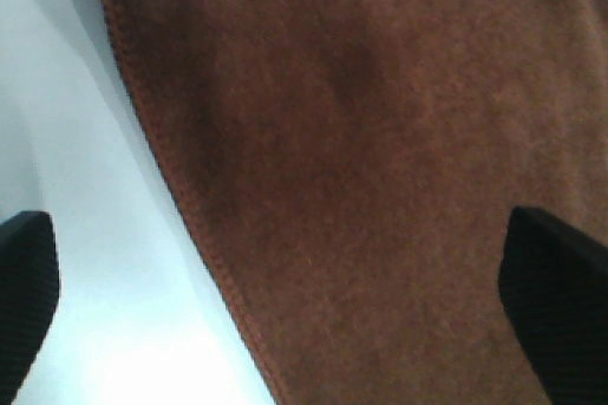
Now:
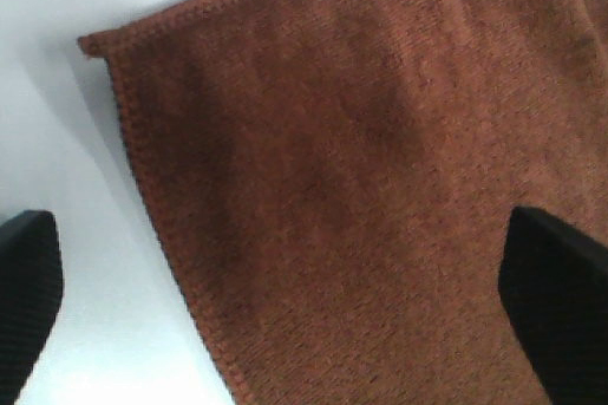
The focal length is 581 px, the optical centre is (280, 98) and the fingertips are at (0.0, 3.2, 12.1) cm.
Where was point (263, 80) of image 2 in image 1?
out of view
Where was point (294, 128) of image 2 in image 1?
[273, 39]
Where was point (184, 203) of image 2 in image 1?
[170, 106]
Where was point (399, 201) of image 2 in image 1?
[375, 115]
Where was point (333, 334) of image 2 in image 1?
[313, 235]
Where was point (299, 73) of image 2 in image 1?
out of view
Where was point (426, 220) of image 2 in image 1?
[401, 133]
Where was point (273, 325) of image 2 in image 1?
[256, 224]
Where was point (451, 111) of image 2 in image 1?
[426, 30]
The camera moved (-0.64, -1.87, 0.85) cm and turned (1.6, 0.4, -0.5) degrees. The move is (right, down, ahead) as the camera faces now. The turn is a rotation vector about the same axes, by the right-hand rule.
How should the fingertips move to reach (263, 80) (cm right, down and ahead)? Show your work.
In image 1: out of view, so can't triangulate
Depth ~ 14.2 cm
Right of the camera = (x - centre x) * depth / focal length = (263 - 280) * 14.2 / 581 = -0.4 cm
Down from the camera = (y - centre y) * depth / focal length = (80 - 98) * 14.2 / 581 = -0.4 cm
Offset = (right, down, depth) - fingertips = (-0.4, -0.4, 14.2) - (0.0, 3.2, 12.1) = (-0.4, -3.6, 2.1) cm
Between the fingers? no
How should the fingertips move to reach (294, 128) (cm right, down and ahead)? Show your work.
In image 1: (273, 39)
Lens distortion: small
With the camera's turn undone = (273, 39) rotated by (-1.6, -0.4, 0.5) degrees = (269, 55)
Parallax in y = 55 - 128 = -73 px
Pixels from centre = 55 - 98 = -43 px
Depth = (focal length * move down - pixels from centre * move ahead) / parallax = (581 * (-1.87) - (-43) * 0.85) / (-73) = (-1086.47 - (-36.55)) / (-73) = -1049.92 / (-73) = 14.4 cm
Right of the camera = (x - centre x) * depth / focal length = (294 - 280) * 14.4 / 581 = 0.3 cm
Down from the camera = (y - centre y) * depth / focal length = (128 - 98) * 14.4 / 581 = 0.7 cm
Offset = (right, down, depth) - fingertips = (0.3, 0.7, 14.4) - (0.0, 3.2, 12.1) = (0.3, -2.5, 2.3) cm
Between the fingers? no
